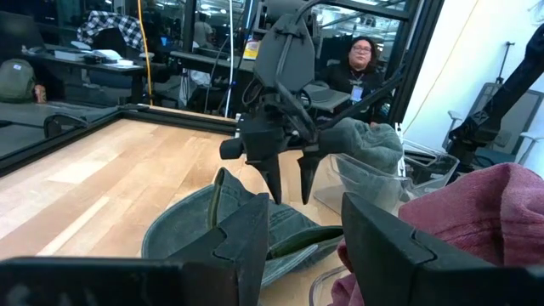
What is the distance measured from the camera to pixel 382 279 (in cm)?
6.8

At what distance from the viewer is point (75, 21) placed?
3472 mm

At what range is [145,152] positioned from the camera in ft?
1.889

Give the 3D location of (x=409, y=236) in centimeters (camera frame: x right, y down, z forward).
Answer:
(3.4, 2.0, 6.9)

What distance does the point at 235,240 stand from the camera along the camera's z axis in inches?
2.59

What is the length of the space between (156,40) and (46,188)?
3.502 meters

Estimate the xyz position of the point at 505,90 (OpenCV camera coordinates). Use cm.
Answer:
(63.9, -18.3, 75.2)

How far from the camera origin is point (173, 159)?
57.4cm

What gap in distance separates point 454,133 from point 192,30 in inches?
52.71

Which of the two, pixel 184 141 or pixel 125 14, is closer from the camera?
pixel 184 141

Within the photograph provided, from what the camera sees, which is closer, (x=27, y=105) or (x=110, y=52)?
(x=110, y=52)

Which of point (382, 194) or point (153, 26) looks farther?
point (153, 26)

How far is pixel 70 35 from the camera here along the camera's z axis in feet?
11.388

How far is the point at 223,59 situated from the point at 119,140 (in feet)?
2.845

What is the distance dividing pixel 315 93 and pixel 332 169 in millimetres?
981

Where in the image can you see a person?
[361, 63]

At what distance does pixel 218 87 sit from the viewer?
54.60 inches

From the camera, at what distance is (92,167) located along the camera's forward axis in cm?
48.3
